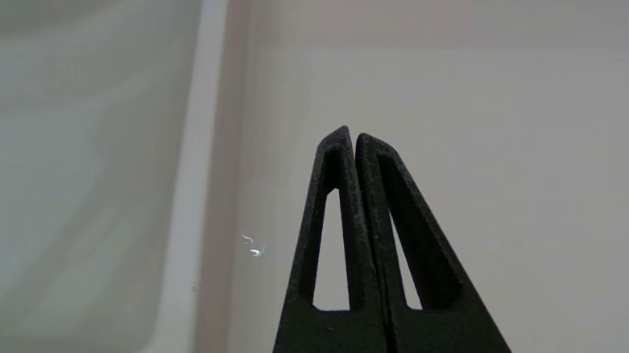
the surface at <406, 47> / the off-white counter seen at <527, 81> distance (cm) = 8.2
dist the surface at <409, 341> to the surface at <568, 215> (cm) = 24.8
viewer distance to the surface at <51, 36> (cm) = 40.6
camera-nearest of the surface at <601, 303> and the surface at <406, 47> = surface at <601, 303>
